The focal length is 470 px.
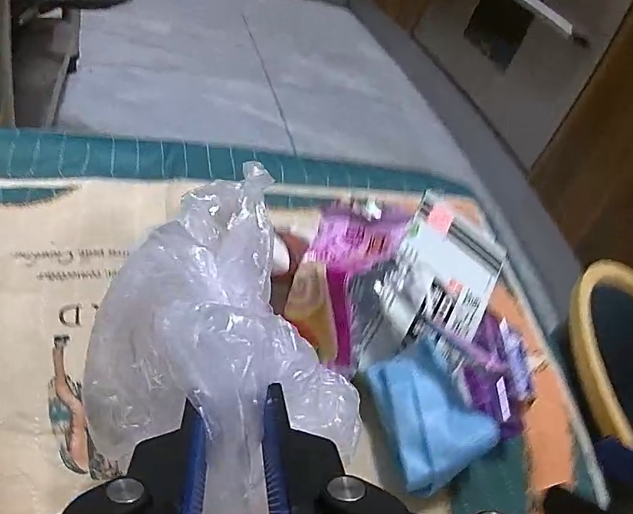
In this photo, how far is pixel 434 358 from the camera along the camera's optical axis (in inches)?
9.79

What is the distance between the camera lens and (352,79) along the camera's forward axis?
3.676 feet

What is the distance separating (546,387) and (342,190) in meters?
0.222

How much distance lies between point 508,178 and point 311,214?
706 millimetres

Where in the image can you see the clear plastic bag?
[204,322]

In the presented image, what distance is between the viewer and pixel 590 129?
70.3 centimetres

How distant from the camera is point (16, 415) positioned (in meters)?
0.180

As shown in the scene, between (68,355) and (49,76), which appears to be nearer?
(68,355)

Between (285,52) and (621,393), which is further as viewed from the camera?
(285,52)

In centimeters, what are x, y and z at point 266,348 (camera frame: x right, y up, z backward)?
(-1.3, -2.5, -12.5)

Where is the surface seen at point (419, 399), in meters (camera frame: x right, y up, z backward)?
(0.054, -0.070, -0.226)

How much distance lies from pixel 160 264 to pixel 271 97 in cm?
84.5

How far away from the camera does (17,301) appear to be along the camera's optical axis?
0.217 meters

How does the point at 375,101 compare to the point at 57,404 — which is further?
the point at 375,101

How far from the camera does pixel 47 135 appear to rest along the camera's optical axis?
0.296 m

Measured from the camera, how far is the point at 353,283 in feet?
0.704

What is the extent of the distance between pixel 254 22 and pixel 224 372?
128.6cm

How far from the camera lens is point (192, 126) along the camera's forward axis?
2.513ft
